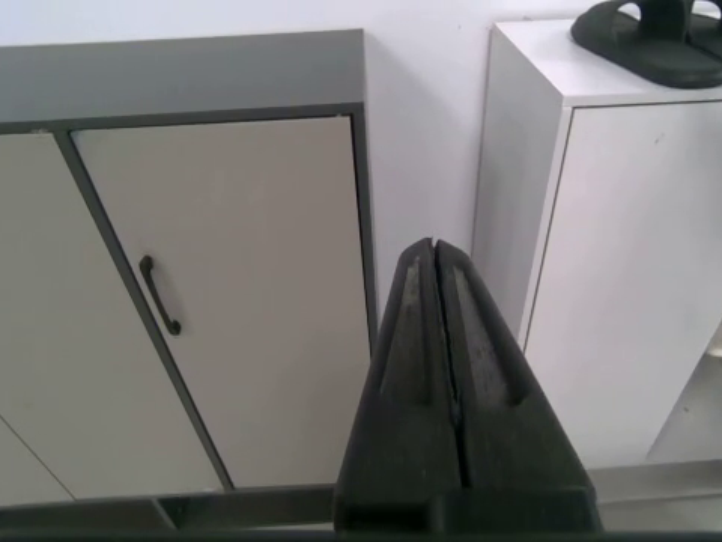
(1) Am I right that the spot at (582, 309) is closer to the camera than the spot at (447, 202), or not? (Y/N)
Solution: Y.
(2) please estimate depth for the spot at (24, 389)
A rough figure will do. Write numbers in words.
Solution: Sixty centimetres.
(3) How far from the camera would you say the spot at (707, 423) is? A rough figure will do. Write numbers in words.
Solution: Seventy-four centimetres.
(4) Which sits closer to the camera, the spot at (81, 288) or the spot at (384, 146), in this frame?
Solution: The spot at (81, 288).
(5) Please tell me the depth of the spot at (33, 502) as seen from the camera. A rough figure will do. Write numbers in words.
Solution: Seventy-five centimetres.
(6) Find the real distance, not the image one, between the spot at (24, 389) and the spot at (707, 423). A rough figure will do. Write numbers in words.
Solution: Ninety-six centimetres.
